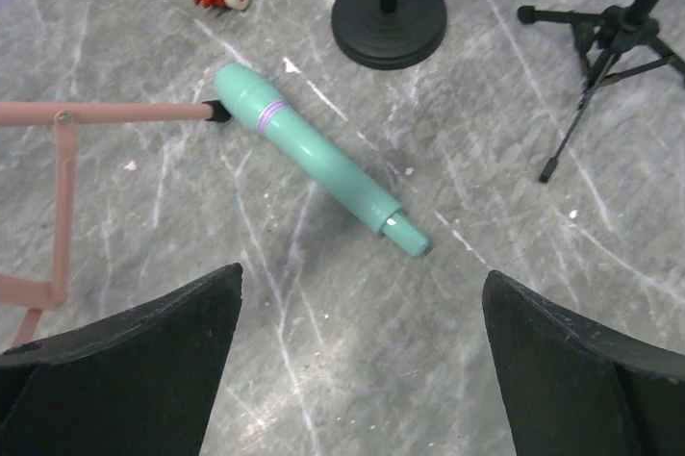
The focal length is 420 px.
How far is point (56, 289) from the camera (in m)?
0.300
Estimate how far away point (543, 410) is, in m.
0.095
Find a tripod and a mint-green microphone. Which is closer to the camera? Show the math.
Tripod: pixel (626, 27), depth ~ 29.5 cm
Mint-green microphone: pixel (252, 100), depth ~ 35.2 cm
Depths: 29.5 < 35.2
Closer: tripod
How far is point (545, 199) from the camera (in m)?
0.352
